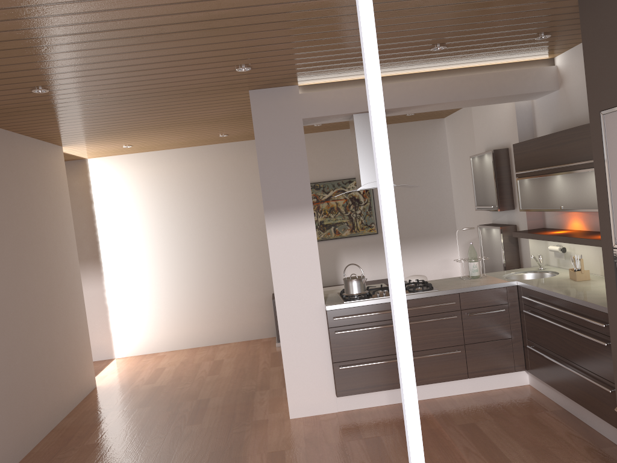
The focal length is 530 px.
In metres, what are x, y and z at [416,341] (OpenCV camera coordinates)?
(0.88, 0.90, 4.37)

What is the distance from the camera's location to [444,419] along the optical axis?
4046 mm

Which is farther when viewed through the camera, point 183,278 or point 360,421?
point 183,278

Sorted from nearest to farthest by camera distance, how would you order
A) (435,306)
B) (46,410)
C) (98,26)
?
1. (98,26)
2. (435,306)
3. (46,410)

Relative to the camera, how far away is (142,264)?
719 cm

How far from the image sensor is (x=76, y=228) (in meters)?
7.11

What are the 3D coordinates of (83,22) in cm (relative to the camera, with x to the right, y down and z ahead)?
(-105, -98, 250)

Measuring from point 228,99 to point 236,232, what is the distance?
2950 millimetres

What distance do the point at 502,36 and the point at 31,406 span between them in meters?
4.68

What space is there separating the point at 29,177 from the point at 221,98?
2.05m

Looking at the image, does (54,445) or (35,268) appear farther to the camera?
(35,268)

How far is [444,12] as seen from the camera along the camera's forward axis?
2.97 metres

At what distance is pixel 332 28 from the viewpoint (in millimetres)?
3009

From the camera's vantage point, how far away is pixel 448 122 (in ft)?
23.7

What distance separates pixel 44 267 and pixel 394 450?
3.60 meters

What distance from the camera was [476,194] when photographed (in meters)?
5.72

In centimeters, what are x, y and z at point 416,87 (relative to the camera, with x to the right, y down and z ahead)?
(88, -118, 436)

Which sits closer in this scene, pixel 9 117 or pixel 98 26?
pixel 98 26

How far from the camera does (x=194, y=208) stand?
7198 mm

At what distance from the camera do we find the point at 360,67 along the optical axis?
3.99 m

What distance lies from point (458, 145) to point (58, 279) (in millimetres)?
4994

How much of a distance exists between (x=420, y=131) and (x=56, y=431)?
219 inches

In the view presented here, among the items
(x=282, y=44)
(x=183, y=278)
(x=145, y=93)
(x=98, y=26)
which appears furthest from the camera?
(x=183, y=278)
